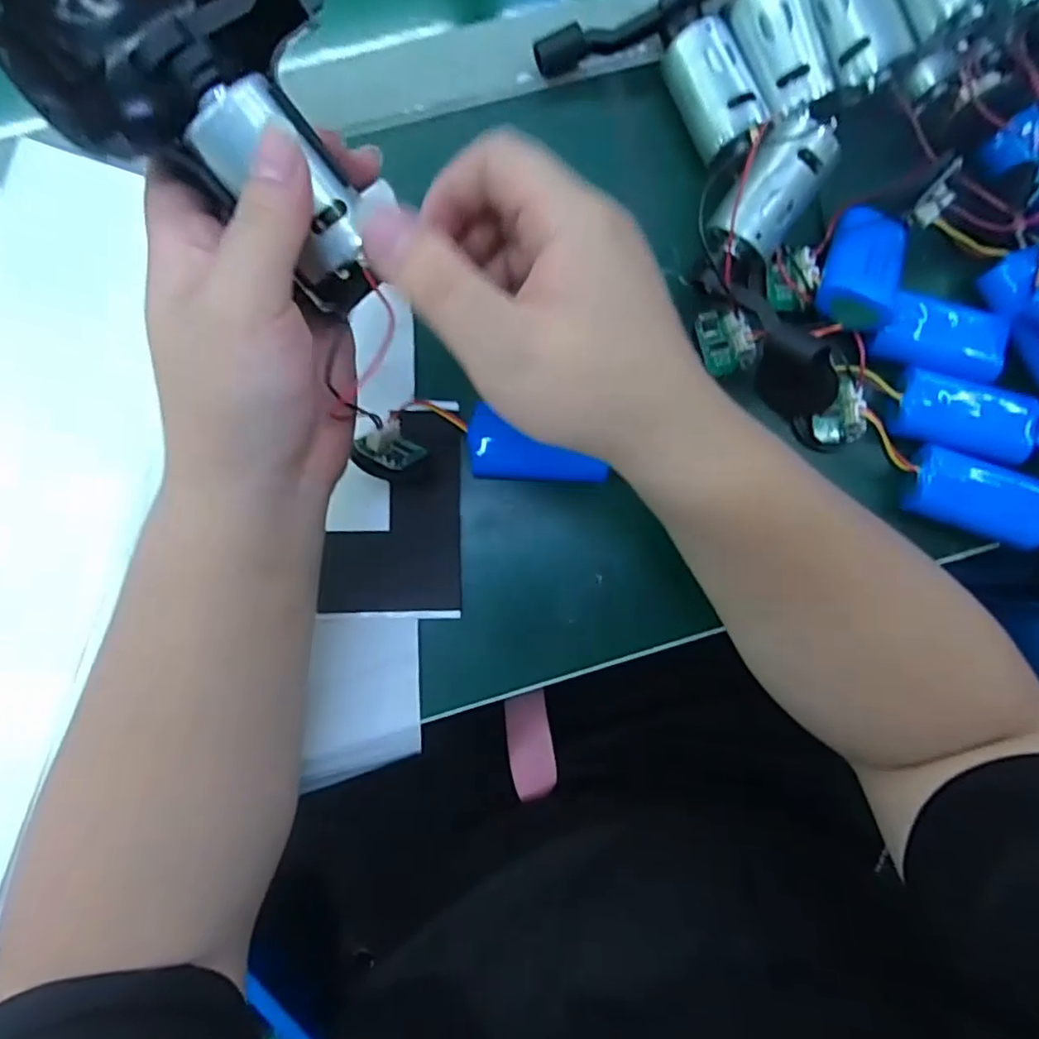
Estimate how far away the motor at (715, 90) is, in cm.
31.2
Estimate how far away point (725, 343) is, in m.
0.309
